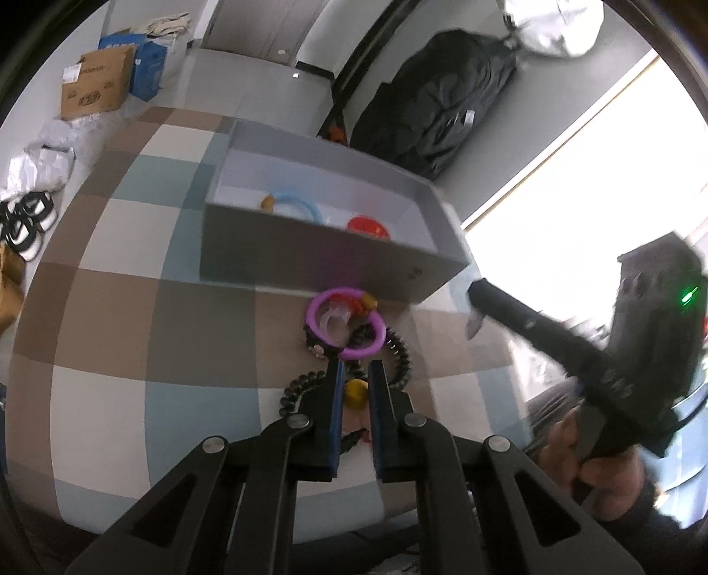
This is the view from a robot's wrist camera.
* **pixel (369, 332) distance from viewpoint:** 18 cm.
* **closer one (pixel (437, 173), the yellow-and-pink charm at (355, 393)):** The yellow-and-pink charm at (355, 393).
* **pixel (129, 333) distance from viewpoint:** 11 cm.
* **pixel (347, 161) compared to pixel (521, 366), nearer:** Pixel (347, 161).
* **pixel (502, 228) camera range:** 50 cm.
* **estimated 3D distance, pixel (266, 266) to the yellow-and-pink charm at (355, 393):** 9 cm.
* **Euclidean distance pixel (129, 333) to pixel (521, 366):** 137 cm.
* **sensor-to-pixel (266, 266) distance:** 15 cm.
